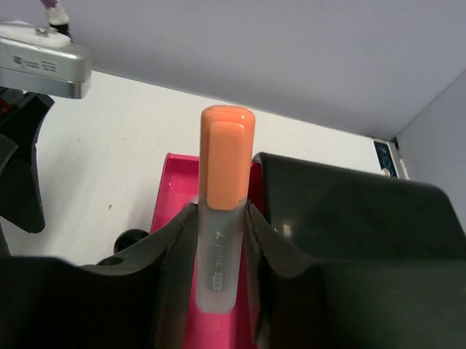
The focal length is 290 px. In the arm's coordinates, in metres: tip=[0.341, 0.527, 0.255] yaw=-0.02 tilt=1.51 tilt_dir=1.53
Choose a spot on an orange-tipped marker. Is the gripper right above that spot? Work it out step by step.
Orange-tipped marker: at (226, 161)
Spot straight below the gripper: (221, 210)
Gap right in the picture: about -0.006 m
Gap up in the picture: about 0.006 m
Picture right, in the arm's axes = (cos(yaw), sin(yaw)) = (cos(-0.02), sin(-0.02)) = (1.000, -0.020)
Picture up, in the arm's axes = (-sin(yaw), cos(yaw)) = (0.020, 1.000)
Move = gap right * picture right + gap up * picture up = -0.006 * (1.000, -0.020) + 0.006 * (0.020, 1.000) = (-0.006, 0.006) m
Target = tip + move = (0.341, 0.527) + (-0.006, 0.006) = (0.335, 0.533) m
Distance to move = sqrt((-0.006)^2 + 0.006^2) = 0.008 m
Lined up (within 0.02 m)? 0.008 < 0.02, so yes
